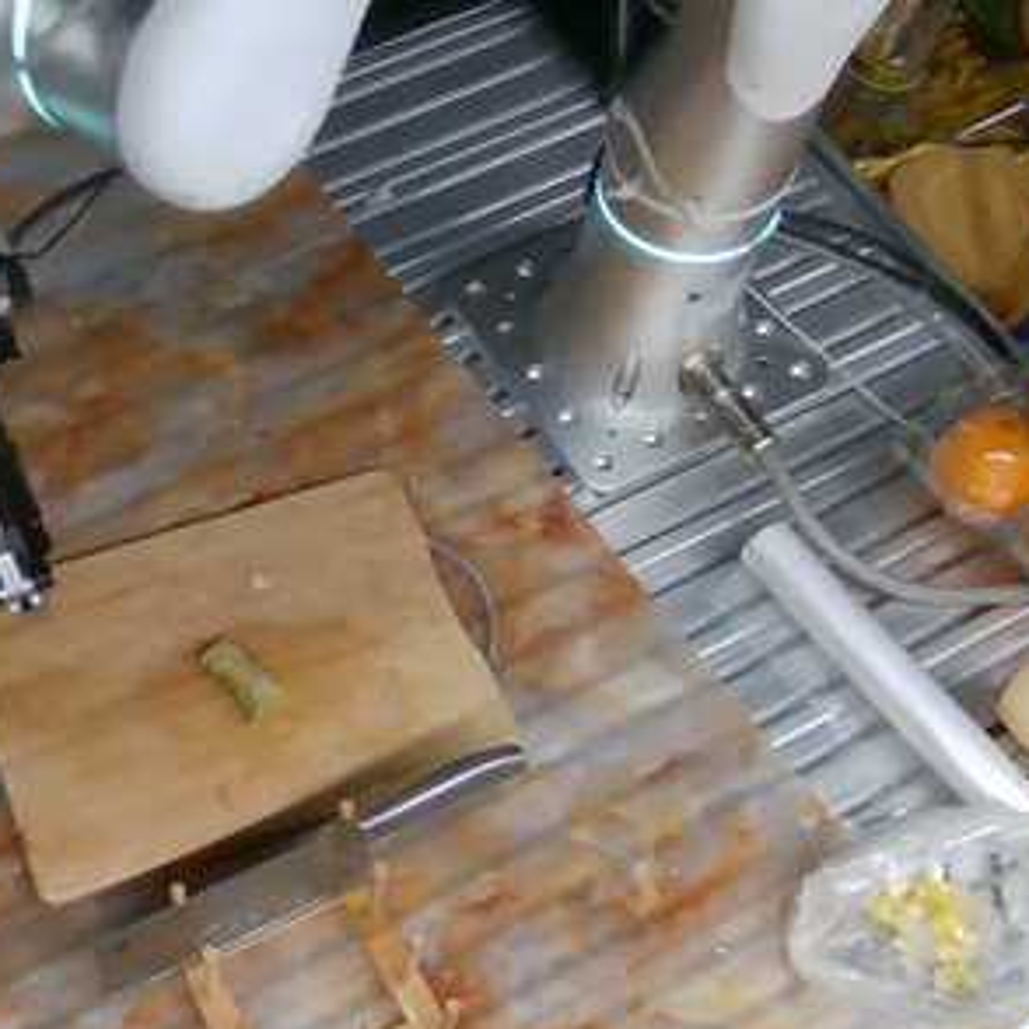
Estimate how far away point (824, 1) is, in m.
0.888
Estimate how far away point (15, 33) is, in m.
0.600
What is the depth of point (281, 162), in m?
0.616
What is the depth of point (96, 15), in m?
0.575
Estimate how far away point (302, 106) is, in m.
0.604
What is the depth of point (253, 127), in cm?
59.1
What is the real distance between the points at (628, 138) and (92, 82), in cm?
55.6
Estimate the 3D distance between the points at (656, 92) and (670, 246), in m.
0.112
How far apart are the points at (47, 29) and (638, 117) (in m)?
0.543
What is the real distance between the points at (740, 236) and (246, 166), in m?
0.570
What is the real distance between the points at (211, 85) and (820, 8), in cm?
48.1
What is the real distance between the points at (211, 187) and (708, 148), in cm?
50.9
